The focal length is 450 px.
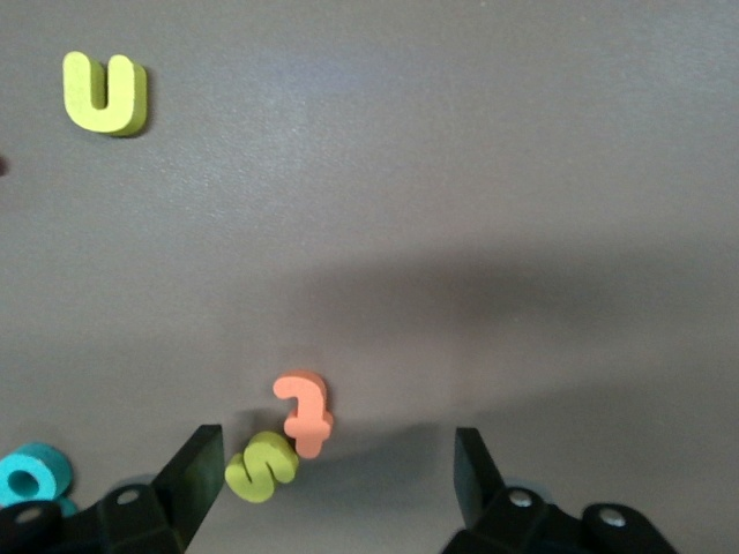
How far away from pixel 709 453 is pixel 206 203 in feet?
0.661

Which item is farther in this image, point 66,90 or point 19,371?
point 19,371

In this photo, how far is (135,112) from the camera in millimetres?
147

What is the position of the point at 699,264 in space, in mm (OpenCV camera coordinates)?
(112, -5, 151)

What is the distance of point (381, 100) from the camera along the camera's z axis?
15.0 centimetres

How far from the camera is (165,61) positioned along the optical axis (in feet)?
0.497

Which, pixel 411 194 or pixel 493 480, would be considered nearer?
pixel 493 480

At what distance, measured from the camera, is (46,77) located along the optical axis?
154mm

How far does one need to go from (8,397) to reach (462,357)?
17.3 centimetres

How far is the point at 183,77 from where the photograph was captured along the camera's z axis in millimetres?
152

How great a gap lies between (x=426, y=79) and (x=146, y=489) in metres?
0.146

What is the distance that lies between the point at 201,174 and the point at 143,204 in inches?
0.94

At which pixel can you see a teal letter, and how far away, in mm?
[29, 478], 170 mm

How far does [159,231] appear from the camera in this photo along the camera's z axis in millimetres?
159

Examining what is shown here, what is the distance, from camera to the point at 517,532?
0.096 metres

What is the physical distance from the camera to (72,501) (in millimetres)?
175

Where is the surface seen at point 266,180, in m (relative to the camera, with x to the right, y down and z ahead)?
(-0.037, -0.034, 0.155)

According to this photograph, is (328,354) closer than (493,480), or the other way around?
(493,480)
